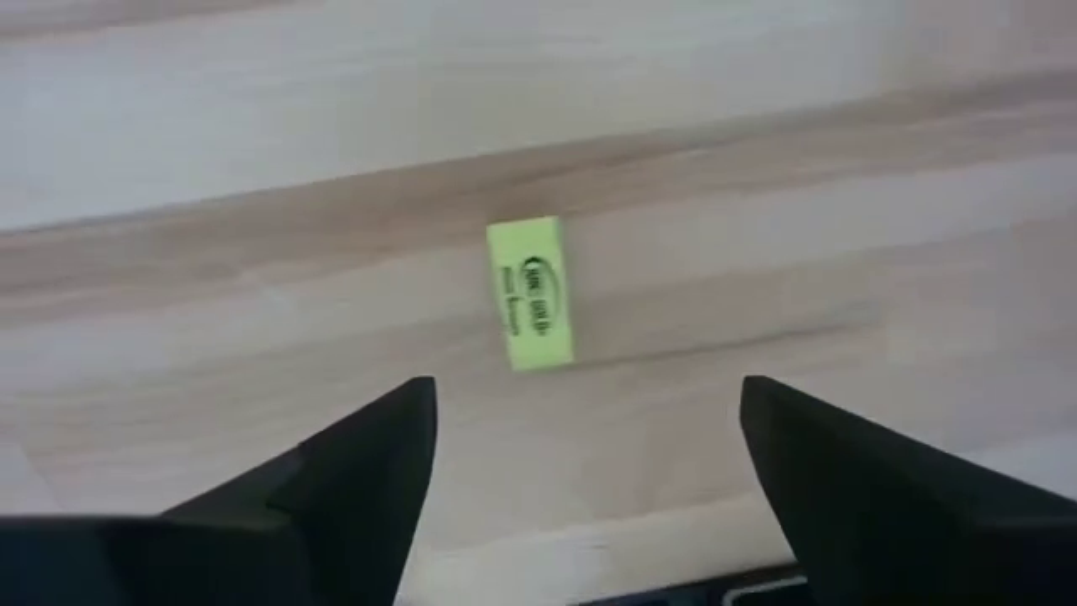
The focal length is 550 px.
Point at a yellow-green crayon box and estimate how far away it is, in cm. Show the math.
Location: (525, 241)
Endpoints: (497, 299), (567, 289)
Size in the image = sqrt((567 - 497)^2 + (299 - 289)^2) = 71 px
True size: about 2.0 cm
Depth = focal length * true size / size in the image = 550 * 2.0 / 71 = 15.5 cm
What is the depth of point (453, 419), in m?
0.180
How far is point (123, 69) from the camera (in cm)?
12.8
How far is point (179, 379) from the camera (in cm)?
16.3
